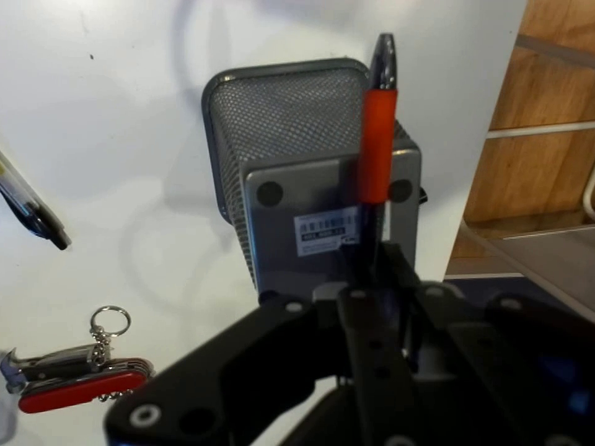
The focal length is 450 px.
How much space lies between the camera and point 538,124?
114.2cm

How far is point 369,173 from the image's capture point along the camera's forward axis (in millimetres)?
155

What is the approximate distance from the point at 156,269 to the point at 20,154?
105 millimetres

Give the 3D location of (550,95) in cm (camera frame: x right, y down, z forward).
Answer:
(60.7, -30.8, 111.1)

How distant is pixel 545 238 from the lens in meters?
1.15

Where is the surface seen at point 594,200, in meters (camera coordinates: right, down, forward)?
(0.831, -0.063, 1.292)

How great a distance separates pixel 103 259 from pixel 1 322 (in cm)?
8.5

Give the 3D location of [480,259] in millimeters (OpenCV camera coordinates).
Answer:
(511, 103, 1281)

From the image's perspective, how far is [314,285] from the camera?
0.608 ft

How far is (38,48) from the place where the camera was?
0.23 meters

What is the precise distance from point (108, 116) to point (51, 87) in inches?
1.20

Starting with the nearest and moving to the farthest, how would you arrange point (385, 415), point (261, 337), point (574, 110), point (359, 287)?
point (385, 415), point (261, 337), point (359, 287), point (574, 110)

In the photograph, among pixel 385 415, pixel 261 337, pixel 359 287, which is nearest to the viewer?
pixel 385 415

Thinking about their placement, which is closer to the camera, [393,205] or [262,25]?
[393,205]

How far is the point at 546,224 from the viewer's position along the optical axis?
128.1 cm

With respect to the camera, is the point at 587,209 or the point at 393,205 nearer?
the point at 393,205

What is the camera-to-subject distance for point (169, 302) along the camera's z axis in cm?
31.7

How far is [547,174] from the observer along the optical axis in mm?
1219

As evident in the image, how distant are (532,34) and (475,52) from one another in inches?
37.75

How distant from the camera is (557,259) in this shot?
3.433ft

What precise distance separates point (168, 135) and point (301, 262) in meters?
0.13

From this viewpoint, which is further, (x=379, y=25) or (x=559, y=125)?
(x=559, y=125)

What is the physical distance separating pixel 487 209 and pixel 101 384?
1.14 metres
